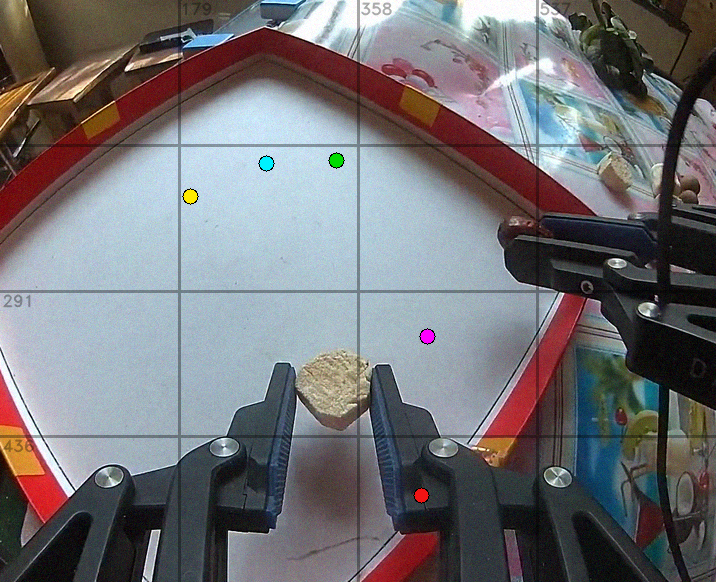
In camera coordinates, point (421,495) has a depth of 7 cm.
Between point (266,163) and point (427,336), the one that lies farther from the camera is point (266,163).
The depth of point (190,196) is 18 cm.
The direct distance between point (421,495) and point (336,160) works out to 18 cm.
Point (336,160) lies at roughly 20 cm from the camera.
